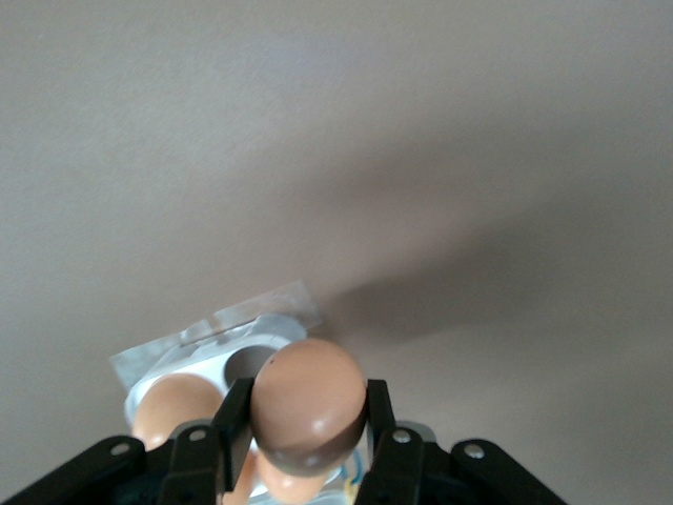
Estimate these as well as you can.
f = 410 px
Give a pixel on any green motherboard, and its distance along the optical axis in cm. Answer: No green motherboard in view
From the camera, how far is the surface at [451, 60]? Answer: 20.6 cm
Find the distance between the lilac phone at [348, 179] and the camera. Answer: Not in this picture
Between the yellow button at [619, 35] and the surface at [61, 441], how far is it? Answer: Not in frame
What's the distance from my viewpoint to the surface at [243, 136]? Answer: 21.8 cm
